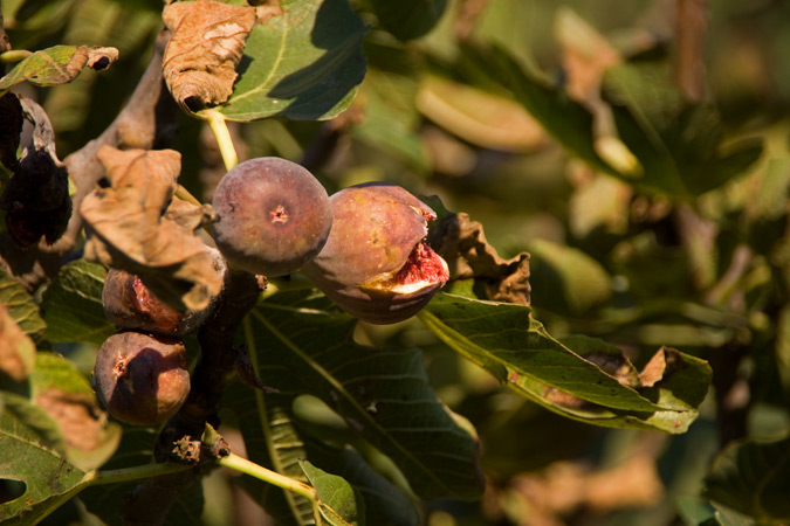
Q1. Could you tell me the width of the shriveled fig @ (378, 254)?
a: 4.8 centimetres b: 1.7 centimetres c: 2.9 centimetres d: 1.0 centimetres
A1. a

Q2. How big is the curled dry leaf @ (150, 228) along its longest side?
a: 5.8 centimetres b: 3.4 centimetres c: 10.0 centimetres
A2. a

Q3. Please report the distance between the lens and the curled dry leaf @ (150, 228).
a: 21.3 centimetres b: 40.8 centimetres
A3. b

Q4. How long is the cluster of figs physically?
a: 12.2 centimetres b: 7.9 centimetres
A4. a

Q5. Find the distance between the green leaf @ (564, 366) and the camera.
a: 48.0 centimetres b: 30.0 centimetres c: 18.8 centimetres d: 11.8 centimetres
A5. a

